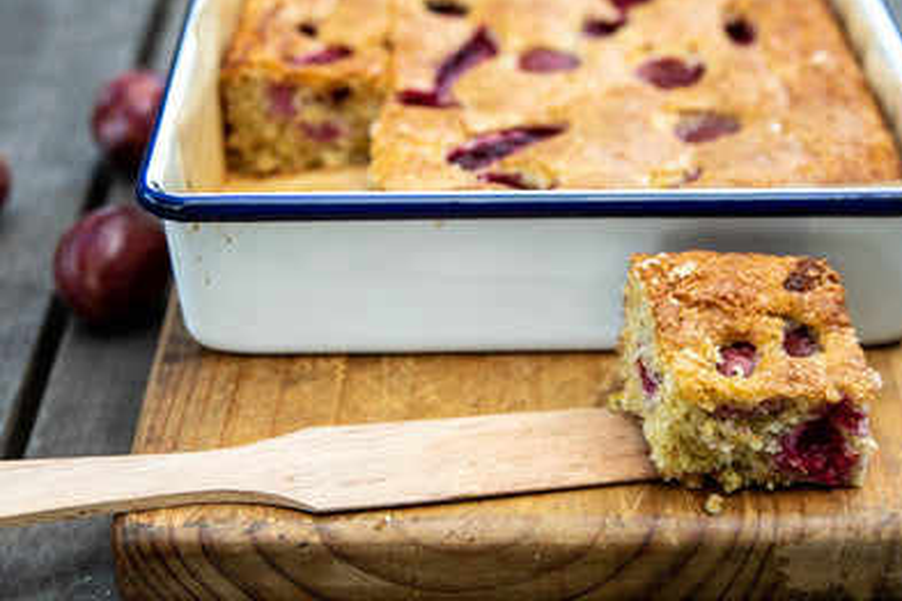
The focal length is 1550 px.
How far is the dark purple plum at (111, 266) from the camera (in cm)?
54.4
